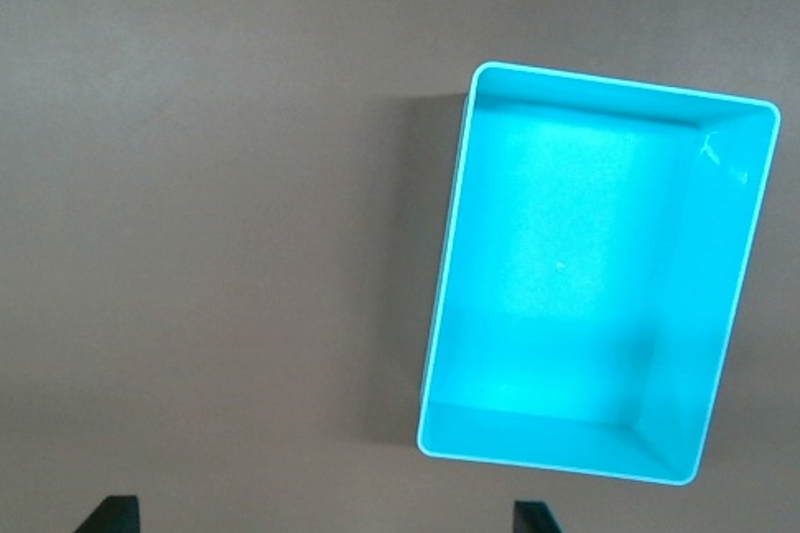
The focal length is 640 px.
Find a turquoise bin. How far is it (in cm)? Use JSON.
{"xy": [606, 196], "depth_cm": 60.3}
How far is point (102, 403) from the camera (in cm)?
63.4
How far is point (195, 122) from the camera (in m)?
0.588
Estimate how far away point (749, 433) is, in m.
0.642
